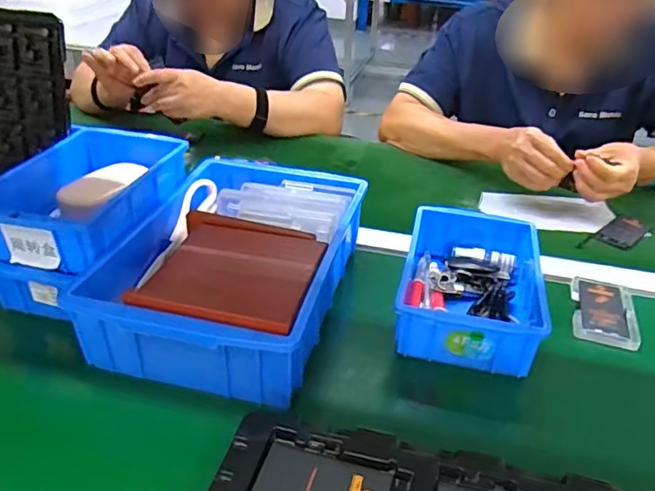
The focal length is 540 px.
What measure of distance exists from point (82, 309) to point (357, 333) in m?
0.257

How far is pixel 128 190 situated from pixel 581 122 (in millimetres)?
785

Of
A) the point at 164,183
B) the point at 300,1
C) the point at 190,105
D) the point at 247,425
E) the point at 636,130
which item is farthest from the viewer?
the point at 300,1

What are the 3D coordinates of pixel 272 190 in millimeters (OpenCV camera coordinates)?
(-64, -65, 627)

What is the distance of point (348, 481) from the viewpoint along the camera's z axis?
1.216 ft

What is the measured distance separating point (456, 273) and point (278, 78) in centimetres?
64.9

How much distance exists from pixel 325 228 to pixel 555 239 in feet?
1.137

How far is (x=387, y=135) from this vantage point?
97.2cm

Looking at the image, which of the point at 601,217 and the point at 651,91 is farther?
the point at 651,91

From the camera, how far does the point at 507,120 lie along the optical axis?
3.173 ft

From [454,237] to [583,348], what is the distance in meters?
0.186

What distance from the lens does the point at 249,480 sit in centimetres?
36.5

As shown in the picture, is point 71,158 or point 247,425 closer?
point 247,425

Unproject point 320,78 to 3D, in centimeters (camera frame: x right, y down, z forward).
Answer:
(-1.4, -32.3, 103.2)

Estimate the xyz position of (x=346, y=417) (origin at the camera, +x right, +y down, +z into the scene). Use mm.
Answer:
(16, 146, 453)

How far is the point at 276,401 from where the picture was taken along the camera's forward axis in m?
0.455

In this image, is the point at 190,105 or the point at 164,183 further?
the point at 190,105

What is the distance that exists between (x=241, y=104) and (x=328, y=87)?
18.9 cm

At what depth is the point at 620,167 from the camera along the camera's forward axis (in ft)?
2.300

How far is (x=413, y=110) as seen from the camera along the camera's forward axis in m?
0.928

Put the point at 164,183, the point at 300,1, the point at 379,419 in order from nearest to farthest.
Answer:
the point at 379,419
the point at 164,183
the point at 300,1

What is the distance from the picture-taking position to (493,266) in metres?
0.613

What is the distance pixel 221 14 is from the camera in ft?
3.378
